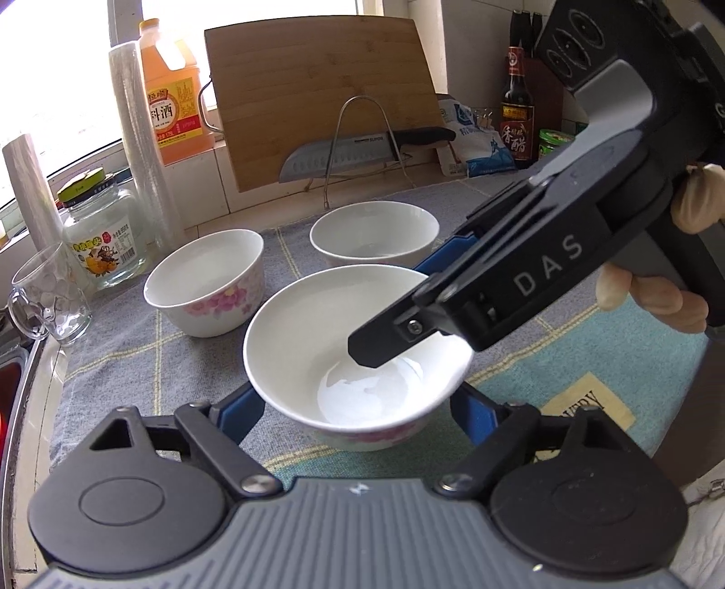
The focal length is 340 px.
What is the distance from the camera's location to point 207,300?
0.22m

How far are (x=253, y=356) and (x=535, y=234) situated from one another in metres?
0.13

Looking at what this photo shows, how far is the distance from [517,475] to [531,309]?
0.04 meters

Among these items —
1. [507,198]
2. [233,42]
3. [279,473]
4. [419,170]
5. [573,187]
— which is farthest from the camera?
[419,170]

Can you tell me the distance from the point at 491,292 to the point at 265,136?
16.33 inches

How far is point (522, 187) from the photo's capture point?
135 millimetres

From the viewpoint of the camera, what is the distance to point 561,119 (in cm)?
53.8

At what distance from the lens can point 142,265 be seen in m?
0.38

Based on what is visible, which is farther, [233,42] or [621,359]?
[233,42]

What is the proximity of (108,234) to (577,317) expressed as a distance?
19.87 inches

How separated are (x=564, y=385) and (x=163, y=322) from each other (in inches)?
13.59

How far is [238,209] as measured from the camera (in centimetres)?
49.7

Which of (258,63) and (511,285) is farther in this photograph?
(258,63)

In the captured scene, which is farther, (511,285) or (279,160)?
(279,160)

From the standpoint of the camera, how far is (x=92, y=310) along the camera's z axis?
0.32m

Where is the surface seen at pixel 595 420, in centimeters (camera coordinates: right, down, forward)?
(6.8, 3.4, 7.6)

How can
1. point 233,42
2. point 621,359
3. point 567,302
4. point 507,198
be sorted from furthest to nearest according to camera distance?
point 233,42 > point 567,302 > point 621,359 > point 507,198

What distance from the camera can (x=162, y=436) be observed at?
8.5 cm

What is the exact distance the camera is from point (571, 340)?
0.23m

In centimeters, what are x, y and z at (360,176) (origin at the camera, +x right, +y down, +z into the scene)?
(0.3, -20.2, 51.5)

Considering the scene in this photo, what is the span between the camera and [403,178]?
0.53 metres

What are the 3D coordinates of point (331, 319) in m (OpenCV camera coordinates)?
(-0.016, 0.009, 0.192)

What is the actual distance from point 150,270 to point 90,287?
95mm
